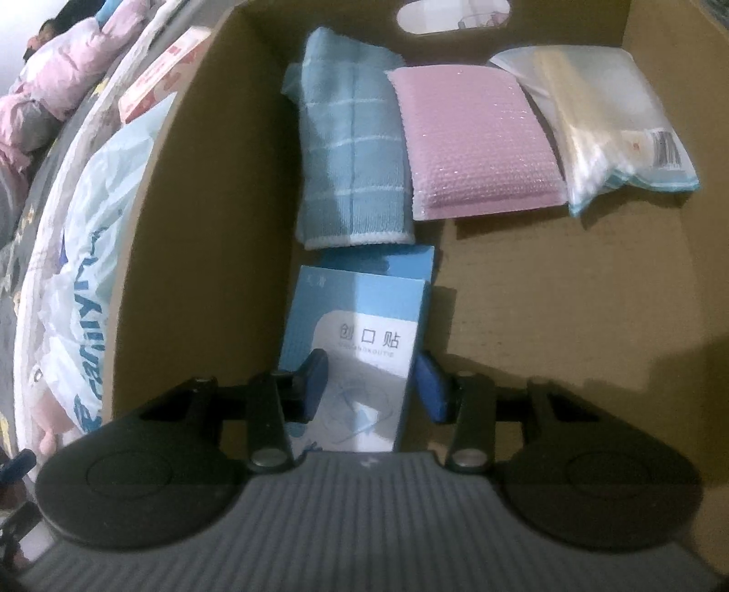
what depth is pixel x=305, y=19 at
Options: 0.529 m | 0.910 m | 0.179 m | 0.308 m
0.179 m
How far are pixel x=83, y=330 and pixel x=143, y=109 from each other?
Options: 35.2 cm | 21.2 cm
35.2 cm
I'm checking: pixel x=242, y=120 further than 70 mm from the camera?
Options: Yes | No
Yes
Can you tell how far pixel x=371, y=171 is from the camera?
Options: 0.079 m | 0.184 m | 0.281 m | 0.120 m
0.184 m
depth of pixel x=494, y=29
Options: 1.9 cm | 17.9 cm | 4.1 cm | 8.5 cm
17.9 cm
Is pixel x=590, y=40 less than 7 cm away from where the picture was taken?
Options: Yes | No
No
